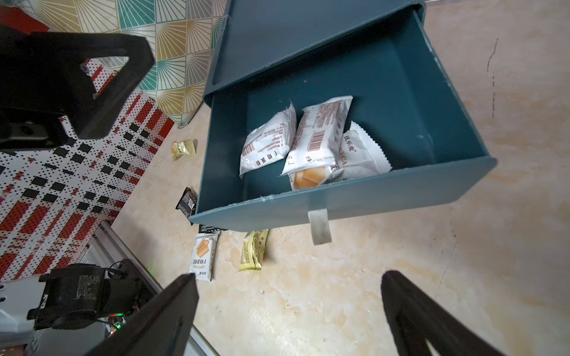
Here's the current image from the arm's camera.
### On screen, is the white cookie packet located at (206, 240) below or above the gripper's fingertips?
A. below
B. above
B. above

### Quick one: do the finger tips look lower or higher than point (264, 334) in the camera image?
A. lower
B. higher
B. higher

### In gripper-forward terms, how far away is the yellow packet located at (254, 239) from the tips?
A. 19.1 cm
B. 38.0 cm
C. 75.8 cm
A. 19.1 cm

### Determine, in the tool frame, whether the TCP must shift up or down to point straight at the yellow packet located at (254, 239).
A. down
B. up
A. down

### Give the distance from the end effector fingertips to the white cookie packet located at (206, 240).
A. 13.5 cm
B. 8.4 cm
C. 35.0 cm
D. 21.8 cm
C. 35.0 cm

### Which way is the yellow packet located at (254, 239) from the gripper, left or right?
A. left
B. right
A. left

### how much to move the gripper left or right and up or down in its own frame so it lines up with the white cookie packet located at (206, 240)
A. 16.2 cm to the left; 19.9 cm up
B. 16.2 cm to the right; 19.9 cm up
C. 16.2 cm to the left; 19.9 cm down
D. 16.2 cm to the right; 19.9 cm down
C. 16.2 cm to the left; 19.9 cm down

